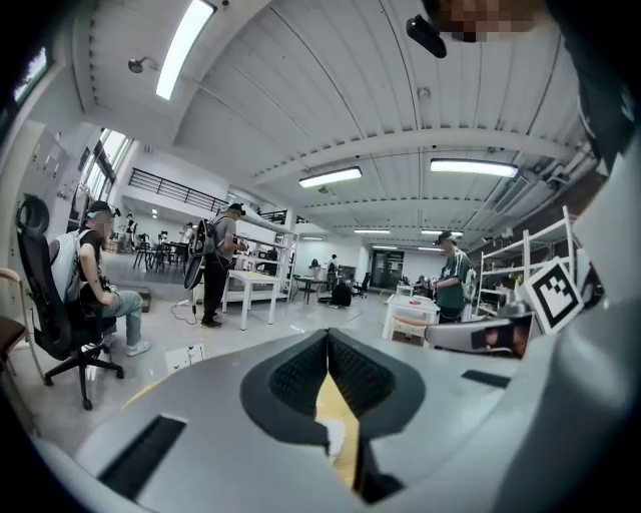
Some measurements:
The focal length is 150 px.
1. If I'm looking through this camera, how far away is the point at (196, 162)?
2.14 m
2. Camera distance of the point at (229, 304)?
2.67 m
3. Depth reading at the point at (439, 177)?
2.12 m
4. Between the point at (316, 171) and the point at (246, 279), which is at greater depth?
The point at (316, 171)
